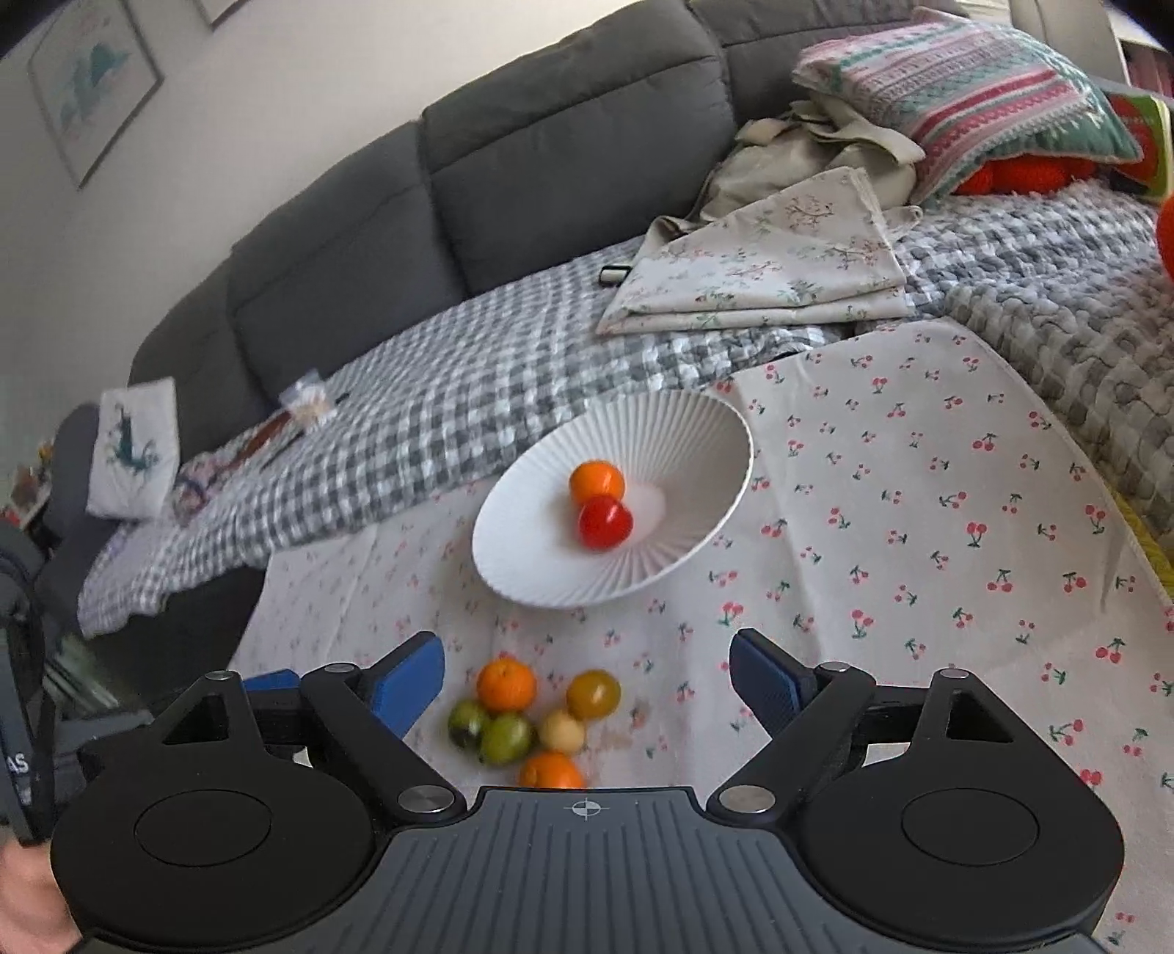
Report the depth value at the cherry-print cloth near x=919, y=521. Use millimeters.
283 millimeters
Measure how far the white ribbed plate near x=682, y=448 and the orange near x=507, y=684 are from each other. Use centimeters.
21.5 centimeters
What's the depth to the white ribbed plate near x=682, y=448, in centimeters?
41.1 centimeters
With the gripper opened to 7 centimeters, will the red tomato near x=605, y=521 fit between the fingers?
Yes
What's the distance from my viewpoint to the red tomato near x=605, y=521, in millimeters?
373 millimeters
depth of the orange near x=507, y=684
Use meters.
0.312 meters
